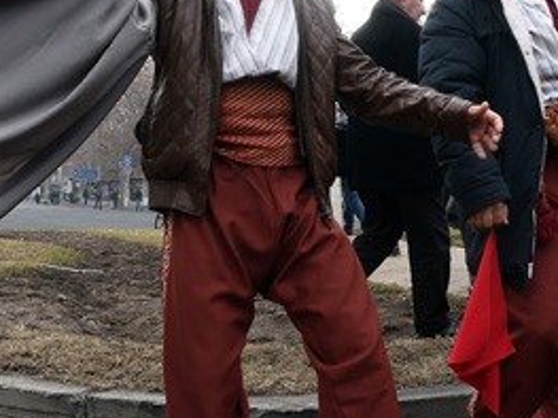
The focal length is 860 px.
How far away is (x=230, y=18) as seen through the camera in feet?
8.92

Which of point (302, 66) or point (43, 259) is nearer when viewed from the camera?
point (302, 66)

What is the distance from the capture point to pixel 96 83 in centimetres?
250

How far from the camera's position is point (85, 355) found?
4.37 metres

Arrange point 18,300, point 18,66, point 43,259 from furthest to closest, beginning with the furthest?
point 43,259 → point 18,300 → point 18,66

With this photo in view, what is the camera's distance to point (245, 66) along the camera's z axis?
2.67 metres

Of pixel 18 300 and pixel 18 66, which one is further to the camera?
pixel 18 300

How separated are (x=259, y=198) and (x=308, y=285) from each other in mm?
303

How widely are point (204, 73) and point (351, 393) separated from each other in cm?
104

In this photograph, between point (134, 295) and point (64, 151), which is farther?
point (134, 295)

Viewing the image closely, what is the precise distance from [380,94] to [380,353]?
33.3 inches

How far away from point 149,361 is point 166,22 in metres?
2.12

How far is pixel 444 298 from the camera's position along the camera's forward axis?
516 centimetres

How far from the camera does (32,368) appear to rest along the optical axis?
4.14m

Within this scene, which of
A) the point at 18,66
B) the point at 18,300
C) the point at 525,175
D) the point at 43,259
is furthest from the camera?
the point at 43,259

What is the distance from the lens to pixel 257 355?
4.57 meters

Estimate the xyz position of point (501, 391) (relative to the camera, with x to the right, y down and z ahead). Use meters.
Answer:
(0.74, 0.61, 3.11)

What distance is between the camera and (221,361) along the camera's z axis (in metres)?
2.56

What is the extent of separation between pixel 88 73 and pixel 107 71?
0.06 metres

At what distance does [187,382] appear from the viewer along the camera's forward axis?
101 inches

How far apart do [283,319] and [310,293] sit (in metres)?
3.20

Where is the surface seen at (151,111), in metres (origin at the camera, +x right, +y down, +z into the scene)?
(-0.40, -0.31, 2.66)

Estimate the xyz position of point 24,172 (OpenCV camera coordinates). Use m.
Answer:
(-0.77, -0.11, 2.51)
